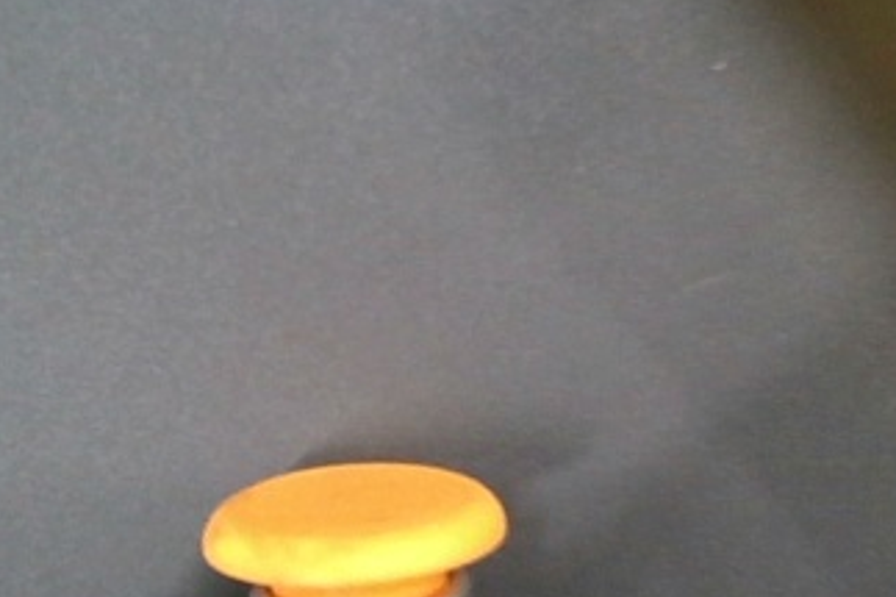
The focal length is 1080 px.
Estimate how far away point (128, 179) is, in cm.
14.7
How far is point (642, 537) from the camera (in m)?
0.165
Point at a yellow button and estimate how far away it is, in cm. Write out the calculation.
Pixel: (345, 542)
Opposite edges: (203, 542), (500, 542)
Span in pixels = 500 − 203 = 297 px
Physical span ≈ 3.7 cm
Depth = focal length × physical span / span in pixels = 1080 × 3.7 / 297 = 13.5 cm
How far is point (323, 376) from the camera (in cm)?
15.5
